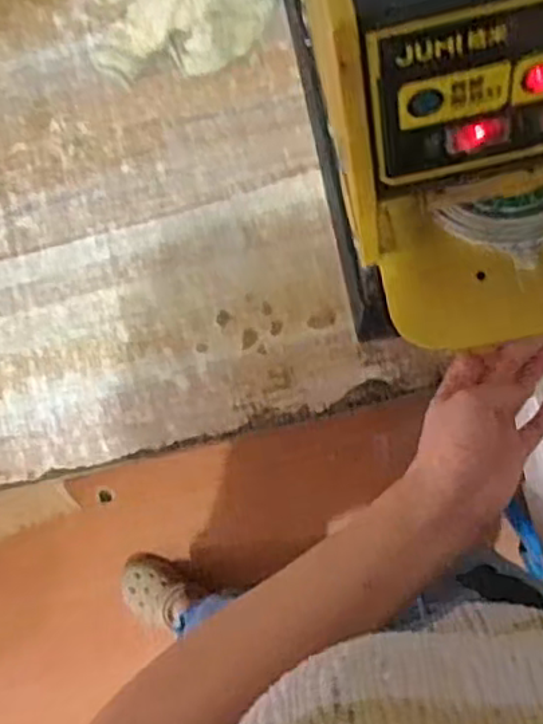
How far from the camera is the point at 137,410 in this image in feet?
2.275

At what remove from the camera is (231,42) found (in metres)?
0.708

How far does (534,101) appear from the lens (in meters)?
0.345

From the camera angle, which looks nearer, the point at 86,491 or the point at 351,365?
the point at 351,365

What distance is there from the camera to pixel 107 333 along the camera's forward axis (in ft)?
2.321

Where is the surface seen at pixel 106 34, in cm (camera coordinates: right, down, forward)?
(-14.7, -29.5, 73.8)

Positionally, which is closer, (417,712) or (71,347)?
(417,712)

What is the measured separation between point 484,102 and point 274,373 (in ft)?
1.223

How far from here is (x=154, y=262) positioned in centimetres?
71.2

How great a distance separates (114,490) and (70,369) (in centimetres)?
74.5

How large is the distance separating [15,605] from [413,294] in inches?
49.20

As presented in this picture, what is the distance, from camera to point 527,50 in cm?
32.4

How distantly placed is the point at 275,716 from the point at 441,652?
0.233 feet

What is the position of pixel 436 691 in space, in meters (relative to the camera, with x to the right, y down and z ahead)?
(0.062, 0.123, 0.282)

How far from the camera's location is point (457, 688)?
28.2 cm

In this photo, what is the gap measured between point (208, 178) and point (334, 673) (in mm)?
512

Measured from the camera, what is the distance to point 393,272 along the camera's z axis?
1.656 ft

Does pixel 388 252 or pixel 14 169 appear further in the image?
pixel 14 169

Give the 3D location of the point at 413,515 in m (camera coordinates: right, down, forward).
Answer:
(0.083, 0.090, 0.447)

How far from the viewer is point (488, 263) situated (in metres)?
0.500

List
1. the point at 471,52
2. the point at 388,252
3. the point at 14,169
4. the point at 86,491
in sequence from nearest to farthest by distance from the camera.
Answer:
the point at 471,52 → the point at 388,252 → the point at 14,169 → the point at 86,491

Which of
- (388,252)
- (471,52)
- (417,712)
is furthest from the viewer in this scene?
(388,252)

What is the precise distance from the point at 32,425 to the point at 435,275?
1.284 ft
